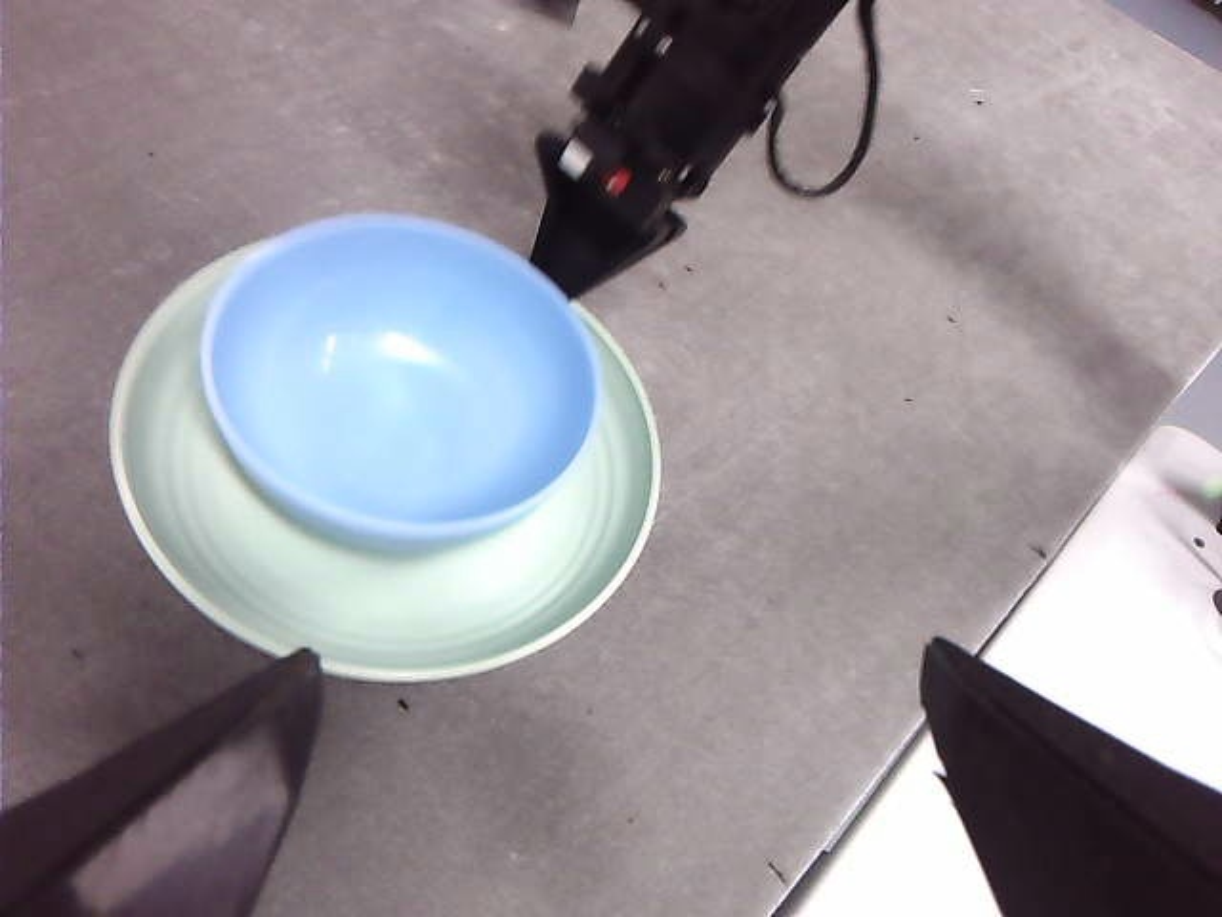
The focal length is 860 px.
What's the camera's distance to the bowl near (392, 373)?
=> About 324 mm.
Can you estimate how far the bowl near (392, 373) is from the plate near (480, 595)?
=> About 90 mm.
Measure the width of the bowl near (392, 373) from the image.
=> About 128 mm.
